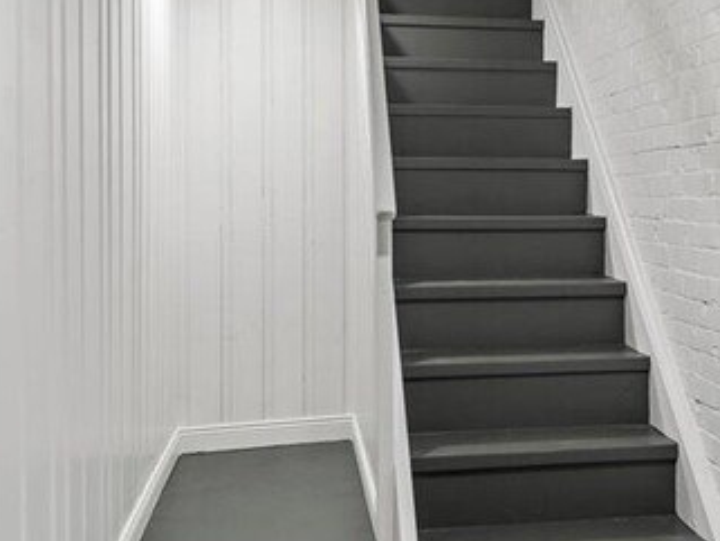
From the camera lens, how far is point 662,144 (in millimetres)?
2775

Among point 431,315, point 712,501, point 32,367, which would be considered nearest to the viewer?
point 32,367

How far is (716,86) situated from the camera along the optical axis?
2389mm

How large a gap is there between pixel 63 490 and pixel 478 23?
270cm

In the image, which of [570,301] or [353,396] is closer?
[570,301]

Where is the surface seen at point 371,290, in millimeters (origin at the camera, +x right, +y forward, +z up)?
(44, 2883, -63)

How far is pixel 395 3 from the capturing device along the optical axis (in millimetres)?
4212

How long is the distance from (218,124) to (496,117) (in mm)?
1475

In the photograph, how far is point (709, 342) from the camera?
2493 millimetres

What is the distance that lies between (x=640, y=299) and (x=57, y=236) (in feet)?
5.98

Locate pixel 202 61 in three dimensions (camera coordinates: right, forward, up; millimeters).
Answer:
(-754, 4359, 1027)

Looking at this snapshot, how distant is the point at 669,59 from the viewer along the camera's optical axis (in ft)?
8.88

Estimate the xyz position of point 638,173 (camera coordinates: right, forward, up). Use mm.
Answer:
(994, 2997, 343)

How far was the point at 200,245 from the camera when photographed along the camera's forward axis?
439 centimetres

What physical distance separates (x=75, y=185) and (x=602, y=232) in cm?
185

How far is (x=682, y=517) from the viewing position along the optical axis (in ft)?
8.53

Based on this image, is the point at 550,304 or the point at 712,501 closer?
the point at 712,501

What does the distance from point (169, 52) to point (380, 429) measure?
2.33 metres

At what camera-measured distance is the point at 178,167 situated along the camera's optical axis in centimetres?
433

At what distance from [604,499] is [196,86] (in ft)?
9.20

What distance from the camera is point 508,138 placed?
3.62 metres

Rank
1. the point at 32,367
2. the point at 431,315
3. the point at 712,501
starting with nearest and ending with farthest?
the point at 32,367, the point at 712,501, the point at 431,315

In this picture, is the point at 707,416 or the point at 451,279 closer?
the point at 707,416
